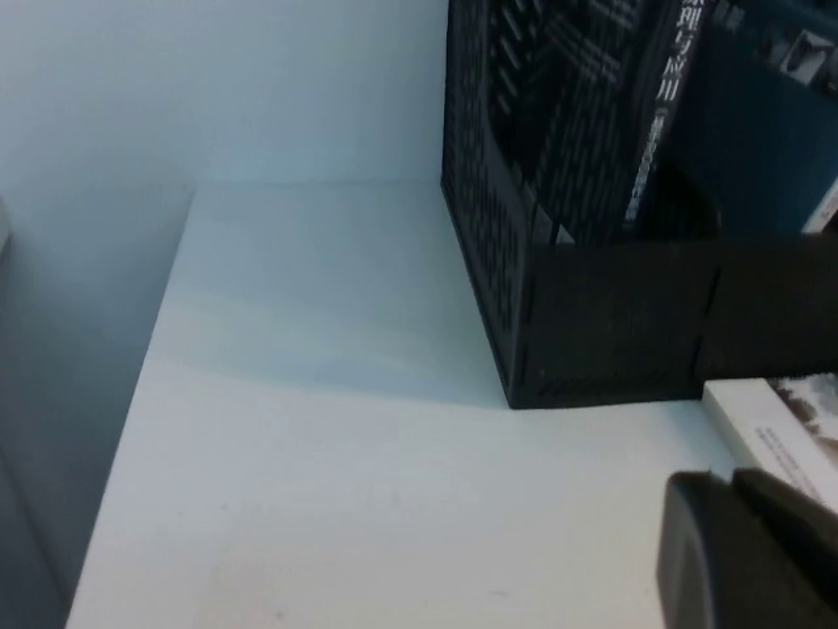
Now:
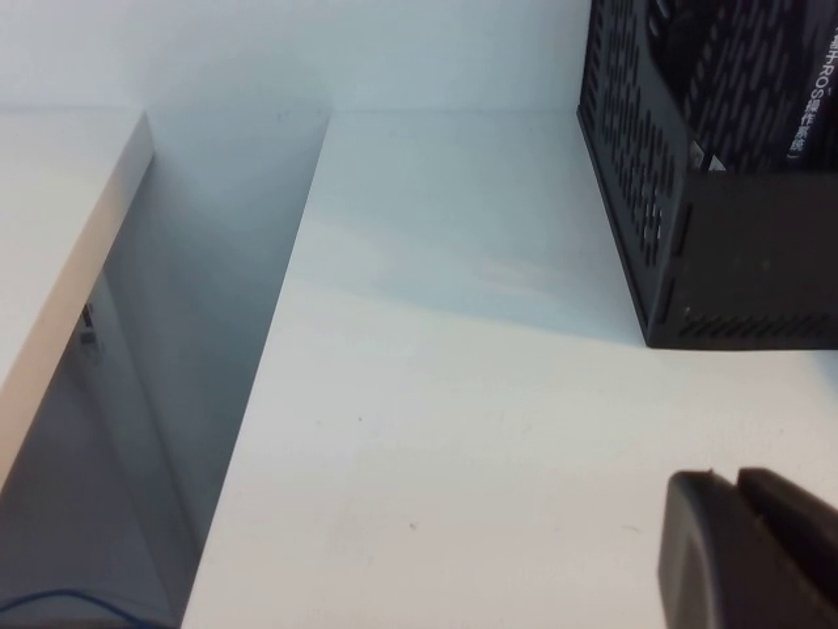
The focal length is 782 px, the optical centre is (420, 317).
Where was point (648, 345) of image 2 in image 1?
[511, 406]
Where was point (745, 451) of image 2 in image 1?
[601, 506]
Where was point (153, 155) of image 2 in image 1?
[10, 235]
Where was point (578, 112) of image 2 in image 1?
[441, 181]
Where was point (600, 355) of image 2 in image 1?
[465, 421]
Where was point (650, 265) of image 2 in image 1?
[506, 330]
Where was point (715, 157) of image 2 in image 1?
[562, 227]
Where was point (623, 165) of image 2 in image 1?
[480, 235]
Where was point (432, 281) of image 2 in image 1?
[301, 355]
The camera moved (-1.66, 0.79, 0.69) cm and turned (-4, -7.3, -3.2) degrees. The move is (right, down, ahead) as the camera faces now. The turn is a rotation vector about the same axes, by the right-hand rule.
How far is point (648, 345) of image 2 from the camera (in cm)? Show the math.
Match in image 1: (511, 406)
Lens distortion: small
Corrected for the turn = (511, 406) rotated by (4, 7.3, 3.2) degrees = (609, 360)
Parallax in x = 609 − 648 = -39 px
Pixels from centre = 609 − 420 = 189 px
Depth = (focal length × move right − pixels from centre × move ahead) ÷ parallax = (782 × (-1.66) − 189 × 0.69) ÷ (-39) = (-1298.12 − 130.41) ÷ (-39) = -1428.53 ÷ (-39) = 36.6 cm
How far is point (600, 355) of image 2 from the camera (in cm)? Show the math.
Match in image 1: (465, 421)
Lens distortion: small
Corrected for the turn = (465, 421) rotated by (4, 7.3, 3.2) degrees = (561, 372)
Parallax in x = 561 − 600 = -39 px
Pixels from centre = 561 − 420 = 141 px
Depth = (focal length × move right − pixels from centre × move ahead) ÷ parallax = (782 × (-1.66) − 141 × 0.69) ÷ (-39) = (-1298.12 − 97.29) ÷ (-39) = -1395.41 ÷ (-39) = 35.8 cm
